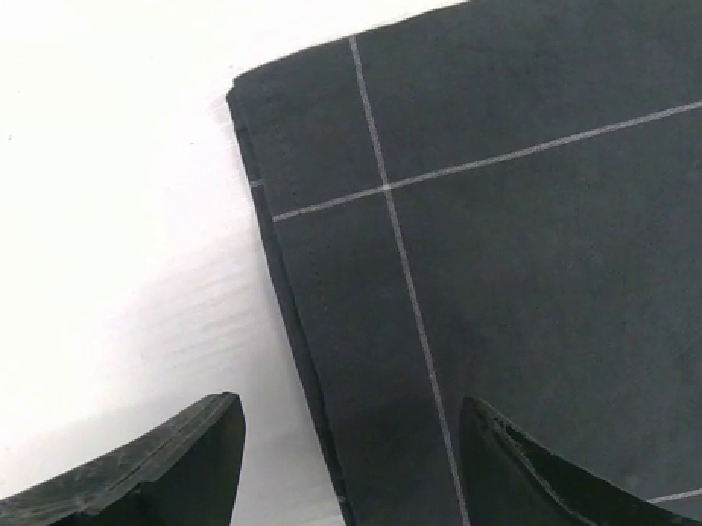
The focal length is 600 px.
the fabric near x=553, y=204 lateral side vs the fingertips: right
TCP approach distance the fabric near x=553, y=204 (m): 0.041
